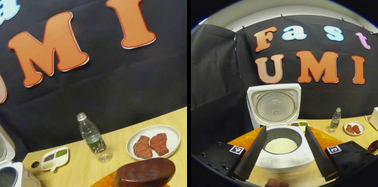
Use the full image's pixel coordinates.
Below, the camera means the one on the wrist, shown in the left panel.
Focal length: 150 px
(1) how far away is the spot at (40, 134) from the camera in this shot
Report lengths in cm. No need to be exact.
Solution: 80 cm
(2) So how far away from us is the spot at (42, 145) in this picture in cm? No need to be exact.
Solution: 83 cm
(3) Checking: how far is the spot at (33, 17) from the spot at (28, 99) in cm? No need to be exact.
Solution: 45 cm
(4) What's the depth of the spot at (172, 105) in this frame in cm? No need to be exact.
Solution: 66 cm
(5) is the spot at (28, 99) behind the spot at (33, 17) depth-wise
True or false?
Solution: true
(6) Is the spot at (181, 167) less than 17 cm away from where the picture was taken? True or false?
Solution: false
